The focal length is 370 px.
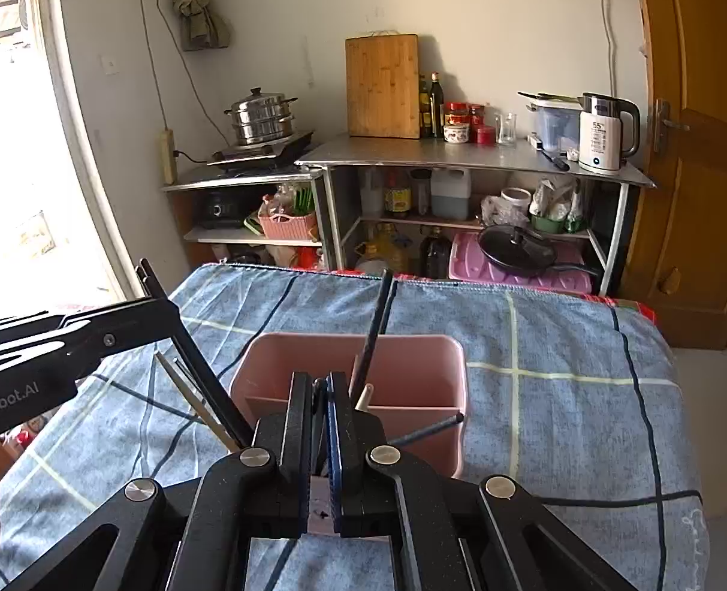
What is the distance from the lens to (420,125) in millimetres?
1358

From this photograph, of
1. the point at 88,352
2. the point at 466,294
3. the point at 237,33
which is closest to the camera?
the point at 88,352

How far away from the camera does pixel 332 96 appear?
4.742 ft

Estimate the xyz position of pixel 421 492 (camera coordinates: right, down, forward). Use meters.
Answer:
(0.013, 0.039, 0.065)

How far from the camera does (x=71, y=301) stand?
1982 mm

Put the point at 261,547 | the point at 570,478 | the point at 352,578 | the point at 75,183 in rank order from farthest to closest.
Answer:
the point at 75,183 > the point at 570,478 > the point at 261,547 > the point at 352,578

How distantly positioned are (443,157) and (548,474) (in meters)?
1.042

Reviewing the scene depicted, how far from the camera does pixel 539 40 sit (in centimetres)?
106.6

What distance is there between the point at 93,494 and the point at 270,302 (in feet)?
1.198

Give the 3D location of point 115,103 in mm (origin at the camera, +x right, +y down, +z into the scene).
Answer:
(-921, -746, 1034)

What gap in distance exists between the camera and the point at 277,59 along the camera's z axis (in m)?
1.392

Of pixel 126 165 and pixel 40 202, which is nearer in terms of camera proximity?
pixel 126 165

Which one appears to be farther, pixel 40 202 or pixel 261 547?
pixel 40 202

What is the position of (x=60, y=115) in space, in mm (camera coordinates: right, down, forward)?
(-1075, -666, 881)

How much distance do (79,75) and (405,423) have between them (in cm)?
148.9

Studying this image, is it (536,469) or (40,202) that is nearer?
(536,469)

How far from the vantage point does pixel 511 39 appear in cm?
110.2

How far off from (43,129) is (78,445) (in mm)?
1433

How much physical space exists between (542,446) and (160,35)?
5.945 ft

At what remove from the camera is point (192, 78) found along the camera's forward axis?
4.433 ft

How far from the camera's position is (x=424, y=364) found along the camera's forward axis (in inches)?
10.10

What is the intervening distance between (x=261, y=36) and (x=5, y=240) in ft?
10.938

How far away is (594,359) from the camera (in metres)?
0.382
